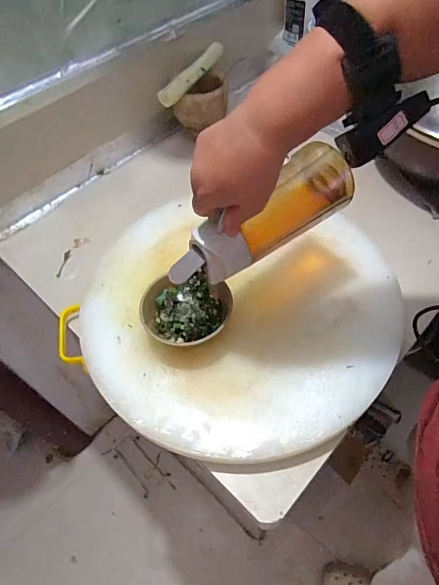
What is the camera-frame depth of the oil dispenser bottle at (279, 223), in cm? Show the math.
Edge pixels: (169, 280), (347, 162)
Actual size across the view ≈ 22.8 cm
Size in the image = √((347 - 169)² + (280 - 162)²) = 214 px
Focal length ≈ 400 px
Distance = focal length × actual size / size in the image = 400 × 22.8 / 214 = 42.6 cm
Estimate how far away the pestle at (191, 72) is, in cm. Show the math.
Edge pixels: (160, 103), (222, 46)
Actual size across the view ≈ 14.8 cm
Size in the image = √((222 - 160)² + (103 - 46)²) = 84 px
Distance = focal length × actual size / size in the image = 400 × 14.8 / 84 = 70.5 cm
